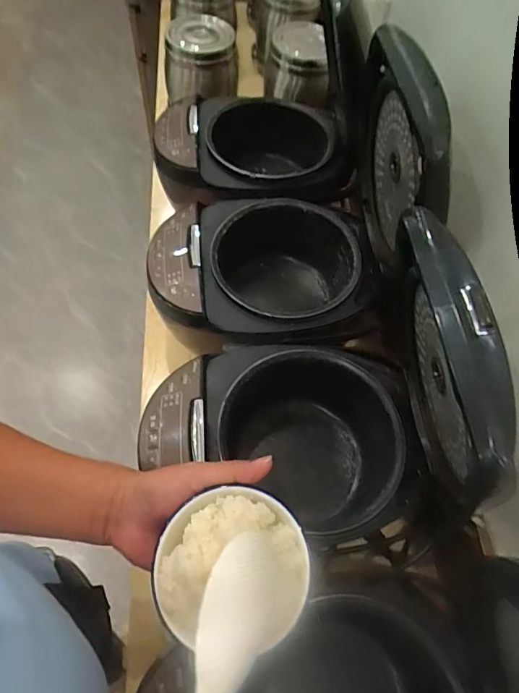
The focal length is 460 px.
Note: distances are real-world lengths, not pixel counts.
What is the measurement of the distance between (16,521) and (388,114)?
545 mm

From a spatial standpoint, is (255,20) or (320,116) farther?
(255,20)

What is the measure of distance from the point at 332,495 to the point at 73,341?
131.3 cm

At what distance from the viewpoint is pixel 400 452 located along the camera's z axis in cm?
49.1

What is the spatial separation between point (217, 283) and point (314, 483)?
30.3cm

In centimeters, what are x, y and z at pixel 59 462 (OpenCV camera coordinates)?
(-16.8, 9.8, 38.5)

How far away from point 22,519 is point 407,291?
0.391m

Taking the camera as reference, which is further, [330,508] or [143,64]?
[143,64]

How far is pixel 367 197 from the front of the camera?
2.051 feet

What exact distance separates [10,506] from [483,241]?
50.5 centimetres

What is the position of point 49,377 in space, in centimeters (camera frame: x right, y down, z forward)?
(-74.0, 10.8, 161.2)

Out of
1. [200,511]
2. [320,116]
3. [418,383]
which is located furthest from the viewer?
[320,116]

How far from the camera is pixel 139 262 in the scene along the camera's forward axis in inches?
67.67

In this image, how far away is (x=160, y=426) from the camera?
0.501 meters

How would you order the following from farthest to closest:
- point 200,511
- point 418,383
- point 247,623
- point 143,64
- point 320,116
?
point 143,64
point 320,116
point 418,383
point 200,511
point 247,623

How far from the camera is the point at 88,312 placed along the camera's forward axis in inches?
67.21

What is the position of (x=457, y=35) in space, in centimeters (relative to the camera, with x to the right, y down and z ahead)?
(19.8, -31.1, 45.8)

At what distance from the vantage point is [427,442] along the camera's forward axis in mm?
480

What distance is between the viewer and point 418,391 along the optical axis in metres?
0.499

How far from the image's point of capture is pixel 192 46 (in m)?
0.832

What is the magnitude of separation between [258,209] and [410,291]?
319 millimetres

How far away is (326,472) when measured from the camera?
63.0 centimetres

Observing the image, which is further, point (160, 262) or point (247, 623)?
point (160, 262)
